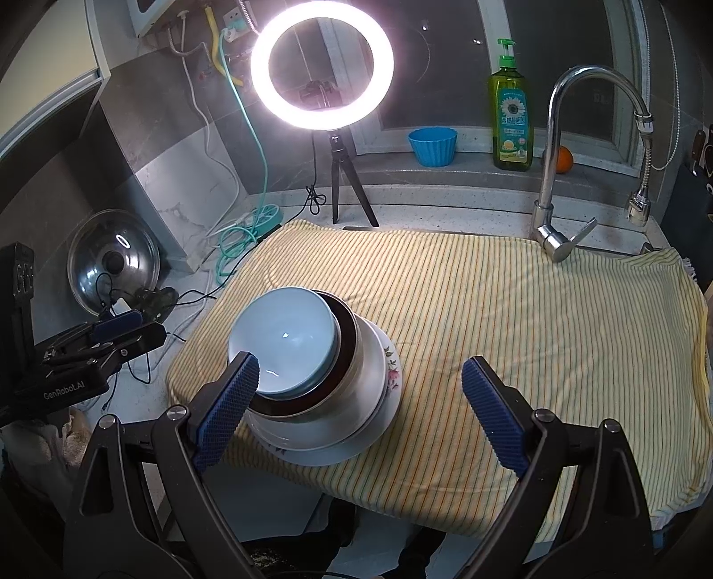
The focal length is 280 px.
In this picture, how far from the camera is pixel (327,175) (mm)? A rough figure will do. Answer in JSON. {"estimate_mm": 660}
In this picture, how far from the camera is pixel (563,359) (mm)? A rough figure will do. Answer in JSON. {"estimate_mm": 261}
In this picture, how far from the camera is pixel (418,425) (mm)? A rough figure will do. Answer in JSON. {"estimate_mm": 266}
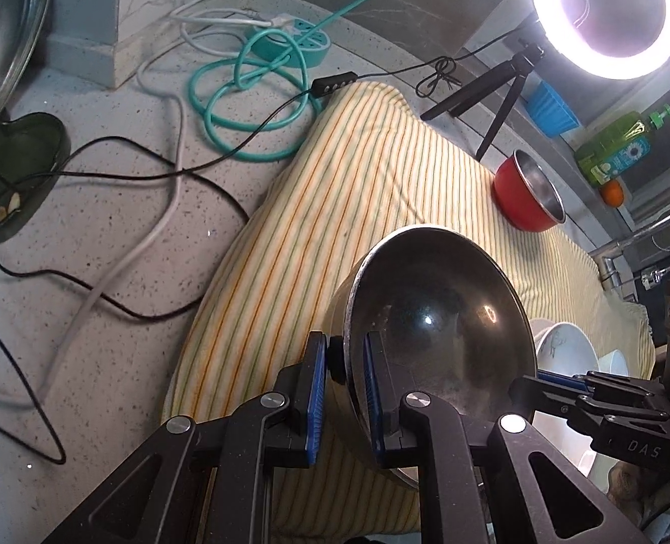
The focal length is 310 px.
In this picture, how far from the camera is pixel (433,90) (mm)? A rough figure will do. Answer in JSON. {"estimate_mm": 422}
In this picture, how far from the camera is pixel (280,271) (mm)? A rough figure will do. Answer in JSON. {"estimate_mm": 201}
In this picture, how far from the camera is pixel (539,176) (mm)? A rough figure will do. Answer in JSON. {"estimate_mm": 348}
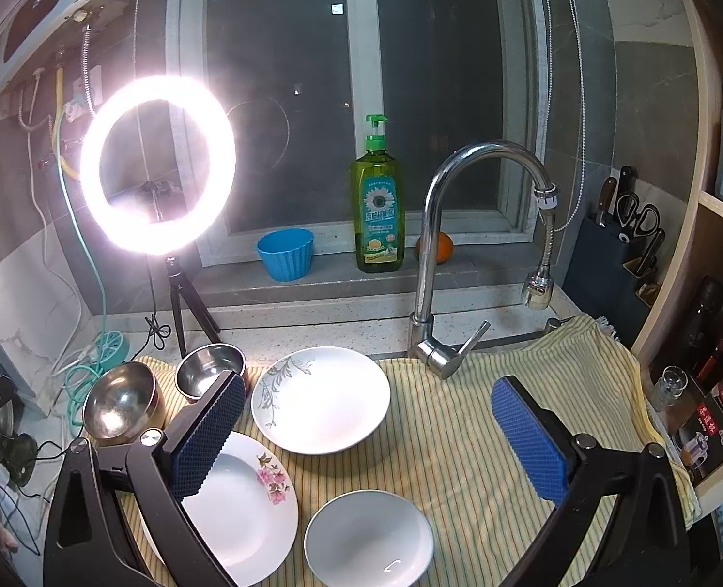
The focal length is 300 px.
In this picture, how far from the camera is pixel (532,412) (mm)? A rough figure will do. Answer in JSON. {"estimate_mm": 77}
In this picture, how far from the camera is pixel (544,464) (mm)? A rough figure will do. Answer in JSON. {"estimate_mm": 64}
In this picture, how far from the camera is pixel (306,103) (mm)? A rough figure will do. Answer in JSON. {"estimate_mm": 482}
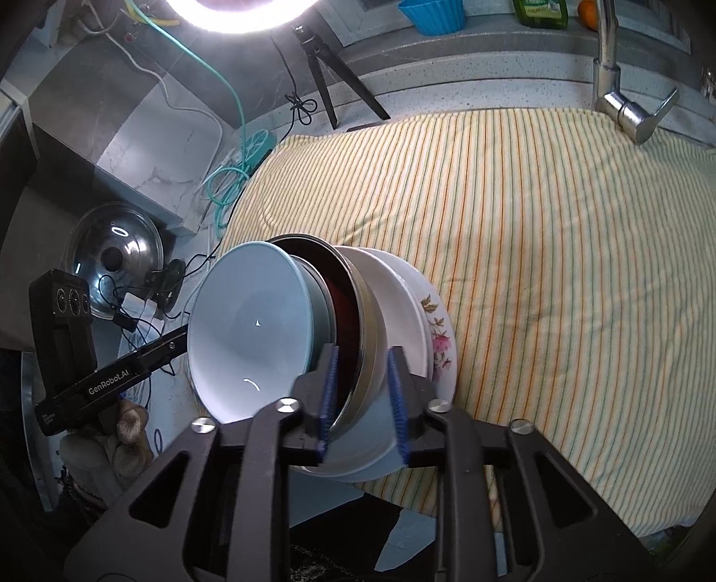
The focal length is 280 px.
In this picture, how far from the camera is pixel (567,280) (mm)? A rough figure will do. Answer in JSON. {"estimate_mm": 172}
In this picture, how far from the camera is pixel (577,383) (mm)? A rough figure will do. Answer in JSON. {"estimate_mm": 145}
In this picture, how far from the camera is pixel (260,370) (mm)? A rough figure will do. Answer in JSON. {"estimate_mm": 151}
